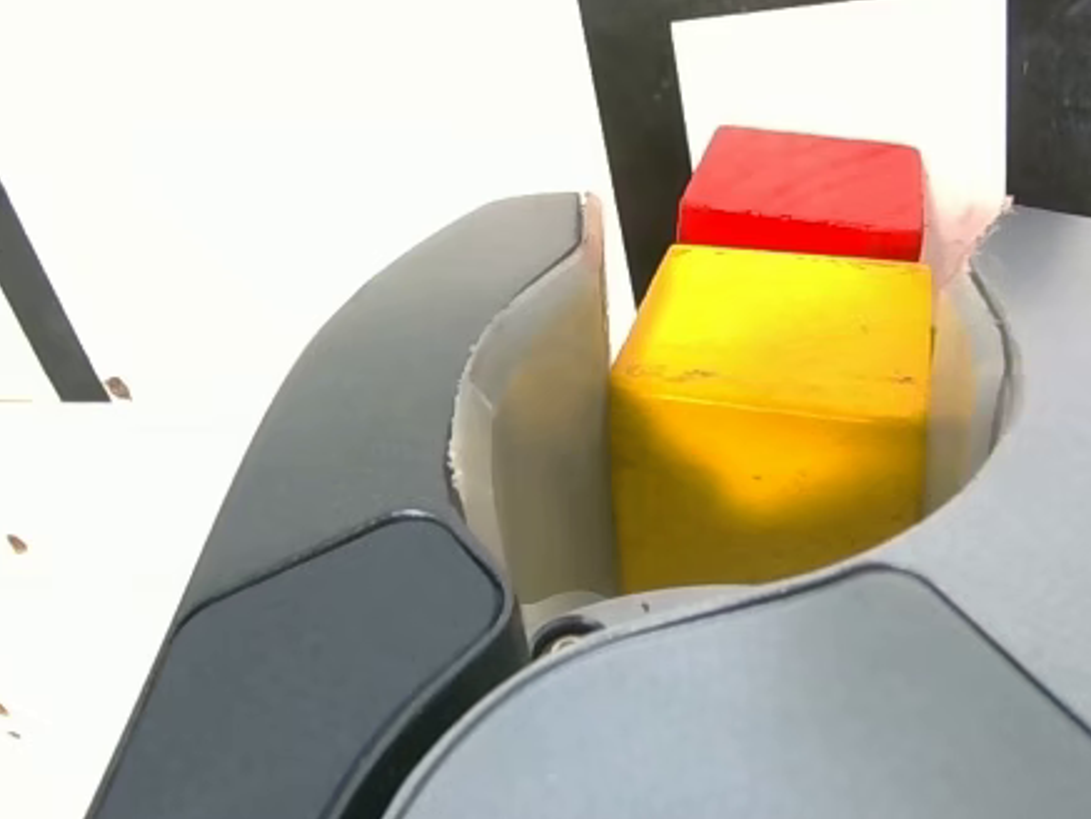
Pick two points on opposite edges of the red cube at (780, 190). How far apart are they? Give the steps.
Physical span ≈ 4.1 cm
Edges: (688, 183), (924, 202)
Span in the image = √((924 − 688)² + (202 − 183)²) = 237 px
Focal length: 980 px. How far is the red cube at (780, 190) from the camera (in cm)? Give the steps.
Distance = focal length × physical span / span in the image = 980 × 4.1 / 237 = 17.0 cm
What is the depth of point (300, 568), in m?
0.072
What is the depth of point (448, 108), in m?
0.213
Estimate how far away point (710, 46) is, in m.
0.191
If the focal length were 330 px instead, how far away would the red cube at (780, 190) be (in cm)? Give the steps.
Distance = focal length × physical span / span in the image = 330 × 4.1 / 237 = 5.7 cm
